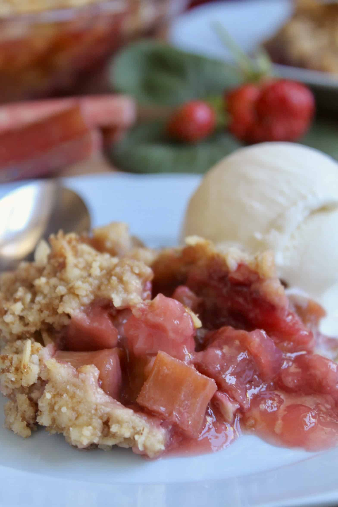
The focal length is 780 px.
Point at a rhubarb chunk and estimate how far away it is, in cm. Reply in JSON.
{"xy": [177, 393], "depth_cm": 21.6}
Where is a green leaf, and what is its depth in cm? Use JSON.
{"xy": [167, 152], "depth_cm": 39.9}
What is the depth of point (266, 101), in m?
0.403
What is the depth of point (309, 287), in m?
0.266
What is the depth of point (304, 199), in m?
0.271
